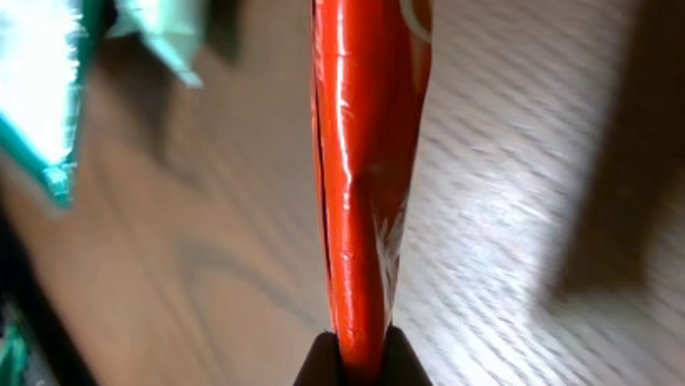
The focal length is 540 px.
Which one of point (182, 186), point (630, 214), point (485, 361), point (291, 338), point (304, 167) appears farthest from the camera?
point (182, 186)

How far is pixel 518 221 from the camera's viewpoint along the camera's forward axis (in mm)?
133

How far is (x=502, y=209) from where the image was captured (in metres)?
0.136

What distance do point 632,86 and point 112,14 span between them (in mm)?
172

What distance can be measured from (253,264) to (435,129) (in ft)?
0.329

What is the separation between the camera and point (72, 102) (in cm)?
20.5

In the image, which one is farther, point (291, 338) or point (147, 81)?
point (147, 81)

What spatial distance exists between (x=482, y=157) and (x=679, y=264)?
0.160ft

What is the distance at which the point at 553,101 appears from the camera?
121mm

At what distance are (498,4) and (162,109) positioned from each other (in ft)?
0.517

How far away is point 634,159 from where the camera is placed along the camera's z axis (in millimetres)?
113

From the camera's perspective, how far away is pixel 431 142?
0.477 ft

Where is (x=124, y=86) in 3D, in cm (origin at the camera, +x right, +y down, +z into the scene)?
(-10.1, -5.0, 25.2)

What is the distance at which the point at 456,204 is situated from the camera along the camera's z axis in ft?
0.472

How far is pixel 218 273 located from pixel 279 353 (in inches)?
1.72

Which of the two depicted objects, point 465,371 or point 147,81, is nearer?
point 465,371

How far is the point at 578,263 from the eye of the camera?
0.125m

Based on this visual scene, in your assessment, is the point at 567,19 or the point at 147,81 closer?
the point at 567,19

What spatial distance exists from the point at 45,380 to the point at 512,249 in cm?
34.5

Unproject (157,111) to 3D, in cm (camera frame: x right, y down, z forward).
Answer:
(-8.0, -3.6, 23.6)

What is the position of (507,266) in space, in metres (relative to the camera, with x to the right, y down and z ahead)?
(0.042, 0.019, 0.138)

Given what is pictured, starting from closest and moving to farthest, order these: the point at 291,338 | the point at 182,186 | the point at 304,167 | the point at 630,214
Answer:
1. the point at 630,214
2. the point at 304,167
3. the point at 291,338
4. the point at 182,186

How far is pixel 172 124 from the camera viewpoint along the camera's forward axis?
23.1 cm
